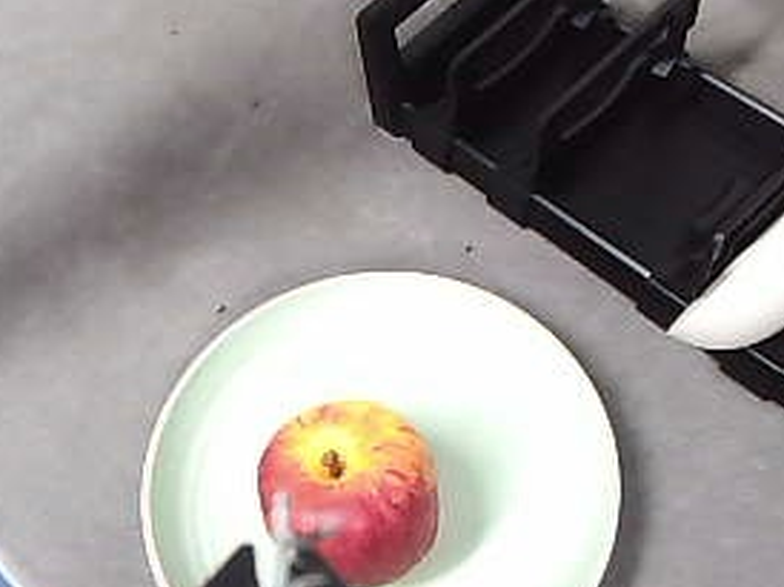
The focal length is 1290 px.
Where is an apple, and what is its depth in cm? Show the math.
Position in the image: (353, 473)
Endpoints: (284, 427), (431, 545)
Apparent size = √((431 - 284)² + (545 - 427)²) = 189 px
True size ≈ 7.5 cm
Depth = focal length · true size / apparent size = 1290 · 7.5 / 189 = 51.2 cm
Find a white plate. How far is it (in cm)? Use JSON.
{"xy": [436, 347], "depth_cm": 58.4}
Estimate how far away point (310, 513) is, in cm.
50.1
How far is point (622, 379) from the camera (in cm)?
57.0
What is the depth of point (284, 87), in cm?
68.3
